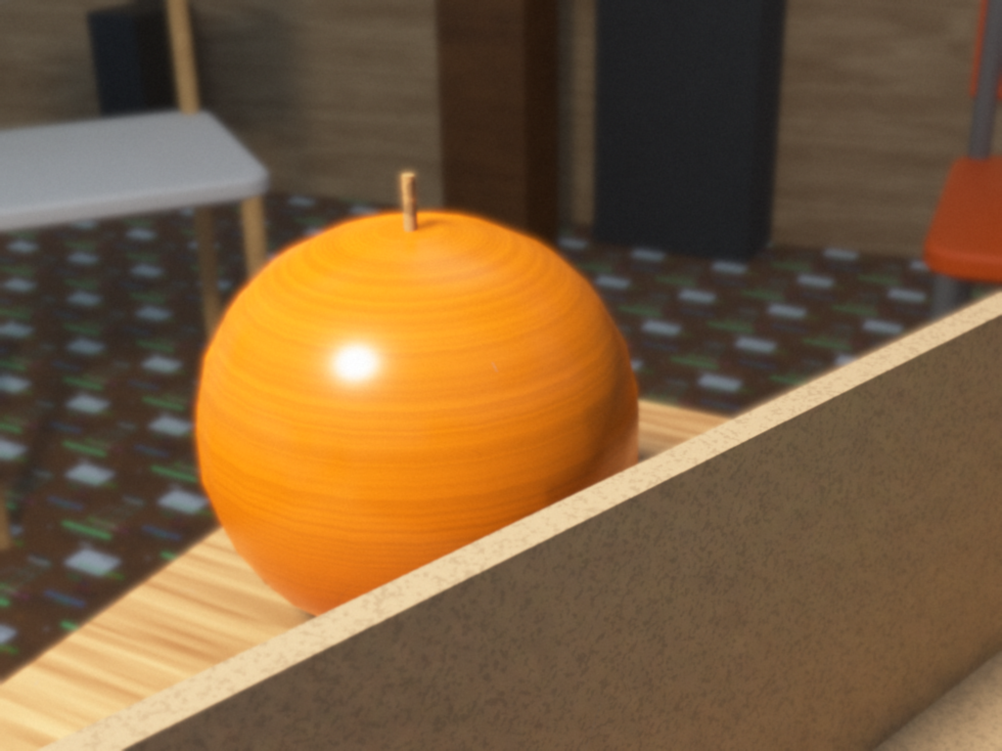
1. camera to the spot at pixel 271,76 distance pls
Reply in plain English.
It's about 316.5 cm away.
2. Which would the camera see as farther away: the spot at pixel 461,720 or the spot at pixel 346,357? Reply in plain English.
I'd go with the spot at pixel 346,357.
3. How far back from the lens is the spot at pixel 330,244? Reply in plain English.
Approximately 24.3 cm.
4. the depth at the spot at pixel 142,219? Reply in plain English.
Roughly 310.3 cm.
5. Between the spot at pixel 104,649 and the spot at pixel 547,539, what's closest to the camera? Reply in plain English.
The spot at pixel 547,539 is closer.
6. How far apart are the spot at pixel 547,539 and the spot at pixel 104,649 in real space, point to point? Reply in plain English.
I get 14.1 cm.
